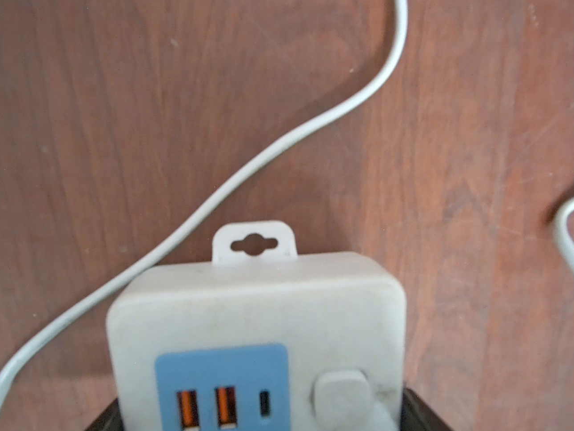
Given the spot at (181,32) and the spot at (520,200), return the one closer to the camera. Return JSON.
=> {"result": "spot at (181,32)"}
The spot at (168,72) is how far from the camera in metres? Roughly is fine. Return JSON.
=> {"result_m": 0.09}
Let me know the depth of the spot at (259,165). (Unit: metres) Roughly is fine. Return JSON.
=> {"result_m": 0.09}
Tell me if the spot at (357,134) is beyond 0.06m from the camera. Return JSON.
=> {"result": true}
